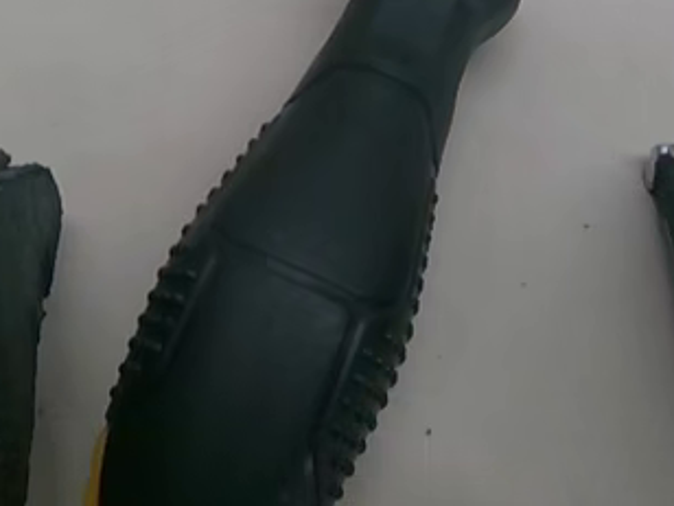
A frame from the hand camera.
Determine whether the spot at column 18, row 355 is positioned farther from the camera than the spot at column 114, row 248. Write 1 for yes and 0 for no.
0
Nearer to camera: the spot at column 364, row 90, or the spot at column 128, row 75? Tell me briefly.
The spot at column 364, row 90 sits closer.
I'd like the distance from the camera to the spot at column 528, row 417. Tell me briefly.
Somewhere near 0.101 metres.
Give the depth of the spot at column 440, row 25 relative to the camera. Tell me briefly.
0.097 metres from the camera.
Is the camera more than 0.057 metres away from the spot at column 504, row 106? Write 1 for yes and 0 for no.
1
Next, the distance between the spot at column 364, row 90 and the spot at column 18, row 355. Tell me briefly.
Just about 0.045 metres.
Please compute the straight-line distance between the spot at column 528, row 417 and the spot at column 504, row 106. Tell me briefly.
About 0.041 metres, straight-line.
